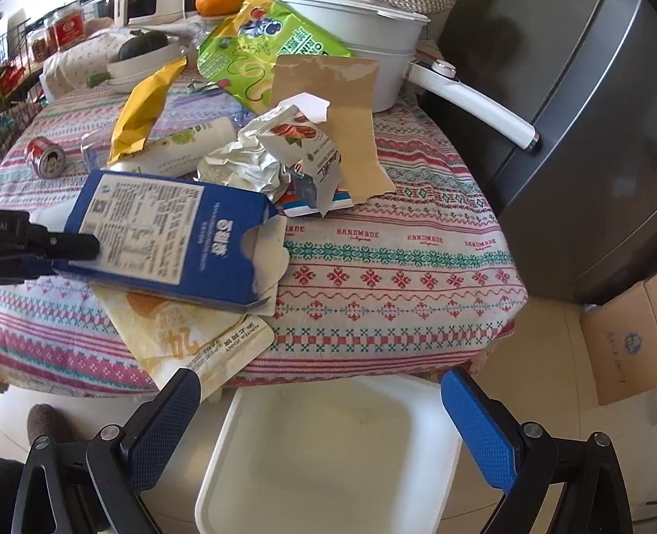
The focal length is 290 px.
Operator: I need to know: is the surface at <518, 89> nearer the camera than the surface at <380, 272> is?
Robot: No.
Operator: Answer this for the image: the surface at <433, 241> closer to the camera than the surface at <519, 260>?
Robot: Yes.
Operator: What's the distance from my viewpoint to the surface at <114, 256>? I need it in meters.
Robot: 0.159m.
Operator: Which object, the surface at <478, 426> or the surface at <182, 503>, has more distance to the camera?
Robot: The surface at <182, 503>.
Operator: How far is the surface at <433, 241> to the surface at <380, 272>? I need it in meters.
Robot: 0.074m.
